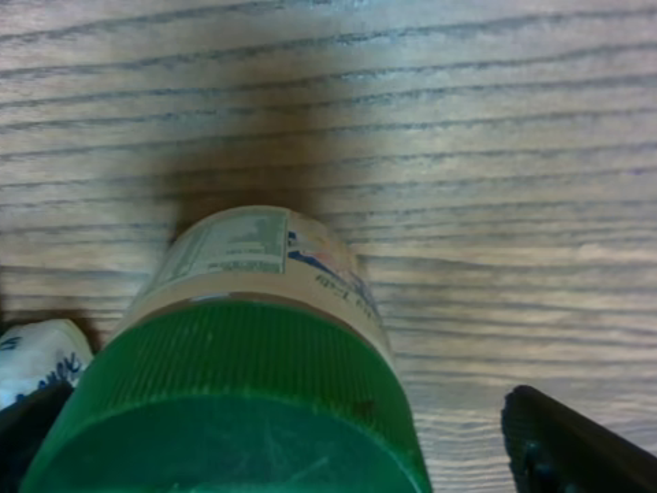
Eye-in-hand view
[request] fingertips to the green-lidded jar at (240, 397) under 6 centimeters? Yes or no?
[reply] yes
